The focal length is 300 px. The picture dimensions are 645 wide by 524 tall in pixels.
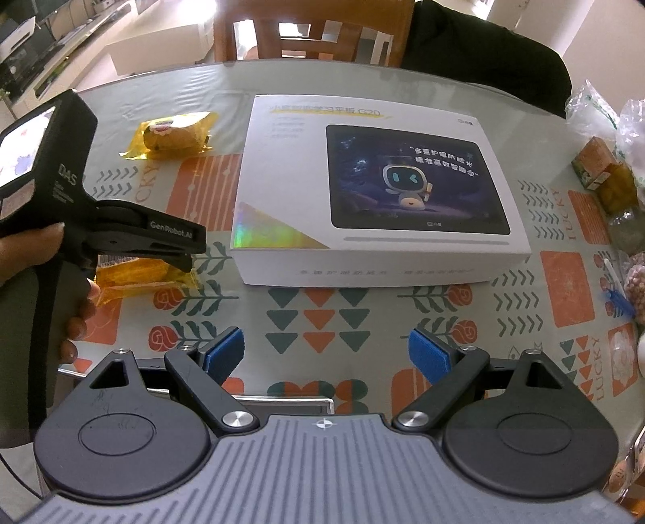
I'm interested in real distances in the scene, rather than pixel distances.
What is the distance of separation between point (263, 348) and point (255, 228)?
0.341 ft

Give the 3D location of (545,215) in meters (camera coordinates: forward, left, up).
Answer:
(0.342, -0.314, 0.061)

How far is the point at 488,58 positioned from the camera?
0.47 m

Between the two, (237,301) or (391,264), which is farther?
(237,301)

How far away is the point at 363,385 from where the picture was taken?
0.781ft

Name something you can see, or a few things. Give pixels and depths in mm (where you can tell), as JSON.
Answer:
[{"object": "wooden chair", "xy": [310, 32], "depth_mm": 653}, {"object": "large white tablet box", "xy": [374, 186], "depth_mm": 232}, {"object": "small carton", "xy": [596, 167]}, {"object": "pack", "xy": [133, 274], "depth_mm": 227}]

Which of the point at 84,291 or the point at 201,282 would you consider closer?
the point at 84,291

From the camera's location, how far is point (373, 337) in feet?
0.84

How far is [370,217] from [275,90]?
0.29 m

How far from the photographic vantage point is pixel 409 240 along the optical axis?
0.707 feet

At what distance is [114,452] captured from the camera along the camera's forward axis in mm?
37

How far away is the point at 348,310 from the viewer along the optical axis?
26.4 centimetres

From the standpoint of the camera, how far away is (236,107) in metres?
0.36

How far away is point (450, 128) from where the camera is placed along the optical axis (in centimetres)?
27.9

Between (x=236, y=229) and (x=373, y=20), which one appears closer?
(x=236, y=229)

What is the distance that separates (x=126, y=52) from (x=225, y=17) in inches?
66.05

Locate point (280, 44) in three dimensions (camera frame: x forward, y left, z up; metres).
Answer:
(0.524, 0.099, 0.464)

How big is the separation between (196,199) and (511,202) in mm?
321
